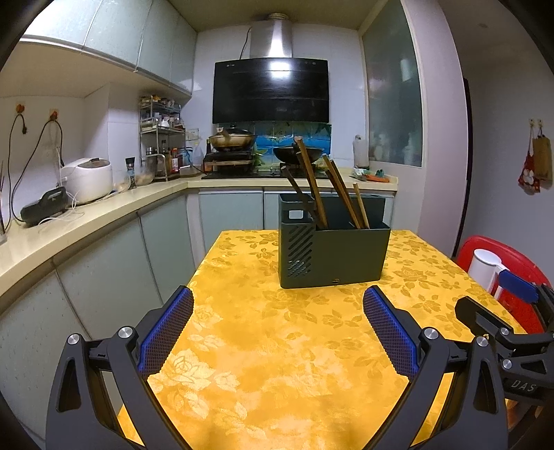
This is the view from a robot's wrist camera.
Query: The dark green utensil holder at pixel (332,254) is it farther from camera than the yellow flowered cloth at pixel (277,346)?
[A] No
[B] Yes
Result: [B] Yes
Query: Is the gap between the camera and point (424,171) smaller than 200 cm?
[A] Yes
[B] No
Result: [A] Yes
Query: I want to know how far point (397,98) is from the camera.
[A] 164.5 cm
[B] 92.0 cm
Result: [B] 92.0 cm
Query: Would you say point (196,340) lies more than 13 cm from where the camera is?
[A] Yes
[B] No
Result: [A] Yes
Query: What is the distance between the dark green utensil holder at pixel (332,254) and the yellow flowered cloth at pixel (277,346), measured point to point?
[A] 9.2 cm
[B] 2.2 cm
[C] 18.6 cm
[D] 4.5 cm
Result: [C] 18.6 cm
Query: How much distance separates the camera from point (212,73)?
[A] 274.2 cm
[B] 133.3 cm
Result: [B] 133.3 cm
